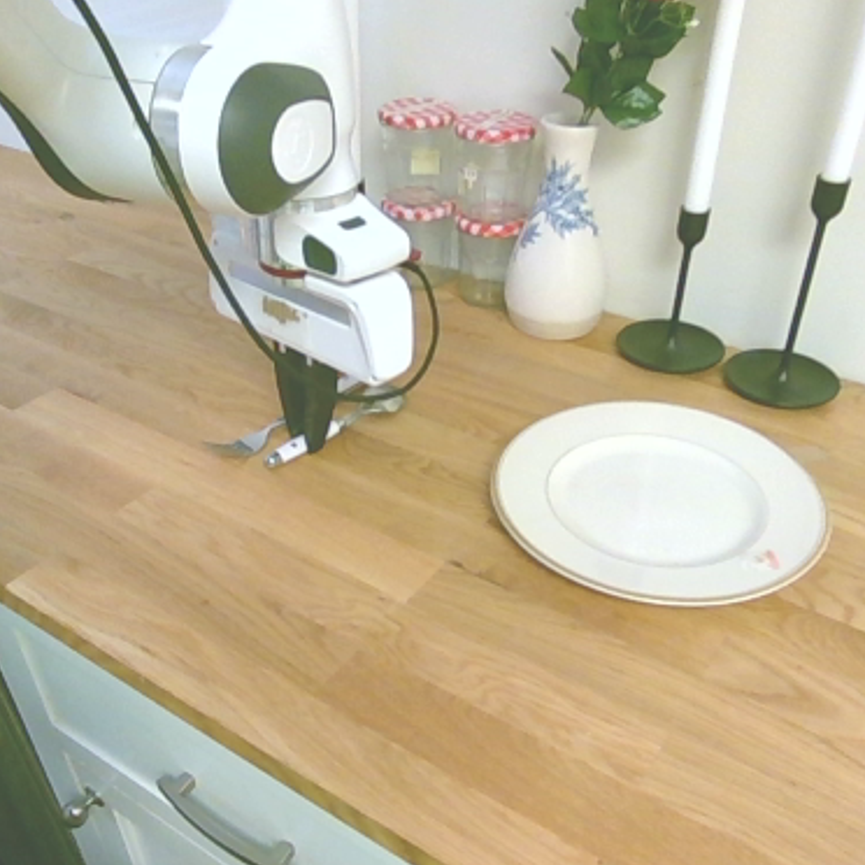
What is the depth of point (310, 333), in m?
0.685
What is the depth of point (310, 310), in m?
0.674
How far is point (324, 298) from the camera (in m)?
0.661
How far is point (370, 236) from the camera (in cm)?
62.7
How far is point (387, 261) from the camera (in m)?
0.627
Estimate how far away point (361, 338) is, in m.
0.647
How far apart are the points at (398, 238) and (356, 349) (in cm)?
8.3
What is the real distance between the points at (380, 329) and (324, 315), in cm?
5.4
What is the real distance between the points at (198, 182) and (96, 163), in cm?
7.0
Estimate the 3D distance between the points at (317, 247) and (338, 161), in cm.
6.1
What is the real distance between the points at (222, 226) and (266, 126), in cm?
21.4
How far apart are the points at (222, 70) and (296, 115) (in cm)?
4.7
